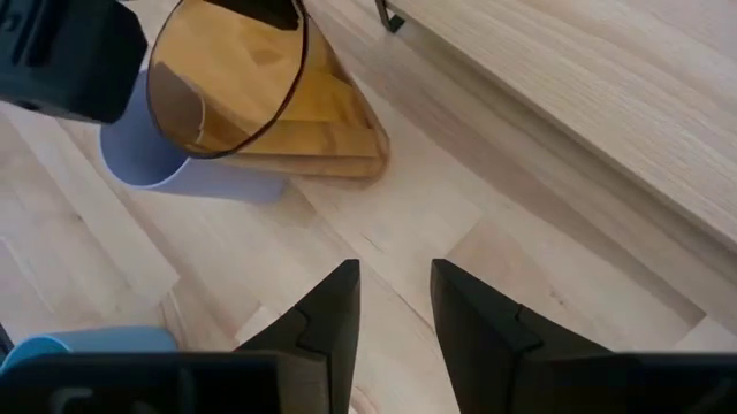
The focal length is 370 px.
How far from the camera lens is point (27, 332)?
1.289ft

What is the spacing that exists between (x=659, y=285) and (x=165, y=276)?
410 mm

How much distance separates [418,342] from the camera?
0.293 metres

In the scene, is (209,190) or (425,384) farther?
(425,384)

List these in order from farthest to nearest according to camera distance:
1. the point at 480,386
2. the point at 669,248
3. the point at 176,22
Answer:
1. the point at 669,248
2. the point at 176,22
3. the point at 480,386

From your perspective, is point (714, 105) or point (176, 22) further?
point (714, 105)

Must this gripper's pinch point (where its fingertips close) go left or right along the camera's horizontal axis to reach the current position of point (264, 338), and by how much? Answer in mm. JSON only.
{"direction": "left", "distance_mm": 27}

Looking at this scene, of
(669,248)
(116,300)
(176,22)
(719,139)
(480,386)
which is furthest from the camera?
(116,300)

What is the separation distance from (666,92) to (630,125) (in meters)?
0.029

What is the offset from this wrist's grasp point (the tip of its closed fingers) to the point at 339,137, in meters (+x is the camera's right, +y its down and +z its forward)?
(-0.026, -0.061, 0.107)

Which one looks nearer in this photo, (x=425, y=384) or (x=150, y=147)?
(x=150, y=147)

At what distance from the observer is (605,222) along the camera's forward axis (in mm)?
271

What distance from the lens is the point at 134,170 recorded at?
241mm

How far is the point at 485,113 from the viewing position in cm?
30.3

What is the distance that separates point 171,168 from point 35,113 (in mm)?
293

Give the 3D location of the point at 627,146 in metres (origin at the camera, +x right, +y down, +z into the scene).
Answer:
(0.165, -0.040, 0.234)

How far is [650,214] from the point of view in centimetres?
26.5

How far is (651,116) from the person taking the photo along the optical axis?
0.764 feet

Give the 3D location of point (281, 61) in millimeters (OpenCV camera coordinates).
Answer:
(-48, -84, 211)

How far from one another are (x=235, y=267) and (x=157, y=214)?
105 mm

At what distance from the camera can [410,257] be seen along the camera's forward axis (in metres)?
0.303

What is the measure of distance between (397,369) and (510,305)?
9.52 inches

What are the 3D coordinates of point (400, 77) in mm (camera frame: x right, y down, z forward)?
(30, -115, 324)

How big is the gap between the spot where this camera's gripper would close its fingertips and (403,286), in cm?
19.8

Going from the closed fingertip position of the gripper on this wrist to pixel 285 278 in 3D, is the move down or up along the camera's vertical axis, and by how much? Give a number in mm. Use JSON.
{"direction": "down", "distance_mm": 41}

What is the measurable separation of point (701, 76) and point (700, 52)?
0.051 ft

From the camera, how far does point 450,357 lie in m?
0.089
